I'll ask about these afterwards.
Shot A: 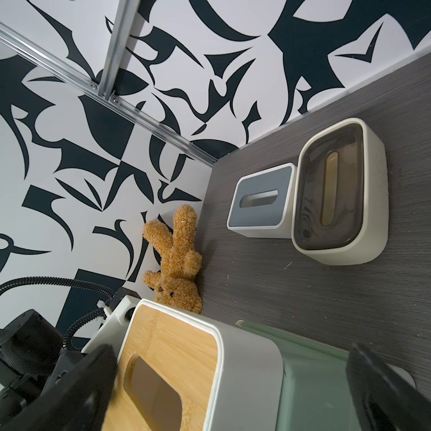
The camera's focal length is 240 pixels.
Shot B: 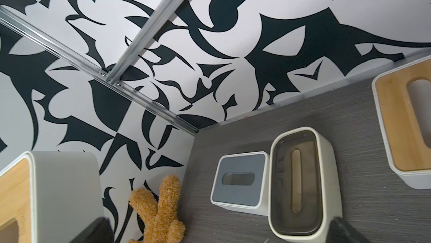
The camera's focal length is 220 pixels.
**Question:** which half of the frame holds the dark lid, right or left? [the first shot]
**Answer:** Right.

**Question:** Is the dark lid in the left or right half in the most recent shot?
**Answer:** Right.

